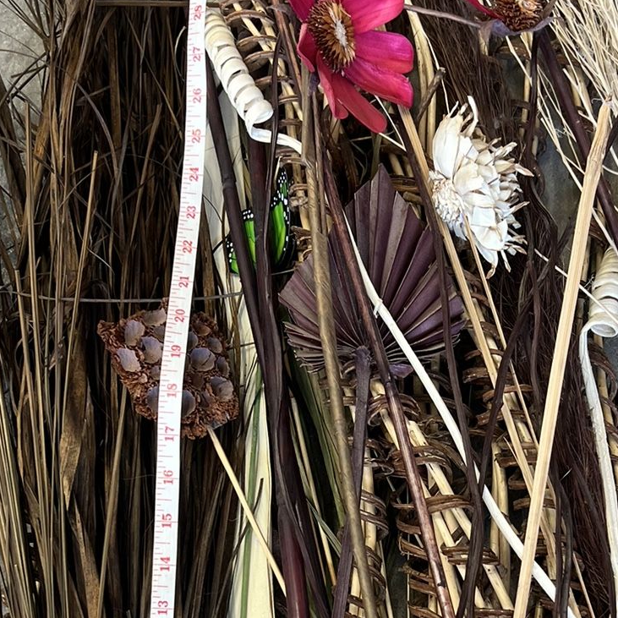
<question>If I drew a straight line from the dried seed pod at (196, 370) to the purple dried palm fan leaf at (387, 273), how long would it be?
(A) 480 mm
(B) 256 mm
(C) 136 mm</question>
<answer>C</answer>
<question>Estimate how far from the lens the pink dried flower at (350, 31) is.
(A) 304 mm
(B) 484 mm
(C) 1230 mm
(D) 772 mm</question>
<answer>D</answer>
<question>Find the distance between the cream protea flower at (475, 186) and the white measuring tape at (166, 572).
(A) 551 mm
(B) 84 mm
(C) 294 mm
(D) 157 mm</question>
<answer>C</answer>
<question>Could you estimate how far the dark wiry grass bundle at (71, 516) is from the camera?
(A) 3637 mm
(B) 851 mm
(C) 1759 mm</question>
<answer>B</answer>
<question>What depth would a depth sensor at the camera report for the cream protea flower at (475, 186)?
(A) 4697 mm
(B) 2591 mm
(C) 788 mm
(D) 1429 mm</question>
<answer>C</answer>
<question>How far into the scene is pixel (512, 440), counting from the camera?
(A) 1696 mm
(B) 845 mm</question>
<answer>B</answer>
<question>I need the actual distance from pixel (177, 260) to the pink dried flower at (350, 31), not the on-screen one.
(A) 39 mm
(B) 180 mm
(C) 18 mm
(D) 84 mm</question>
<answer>B</answer>
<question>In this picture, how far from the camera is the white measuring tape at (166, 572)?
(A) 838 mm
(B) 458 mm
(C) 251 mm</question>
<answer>A</answer>
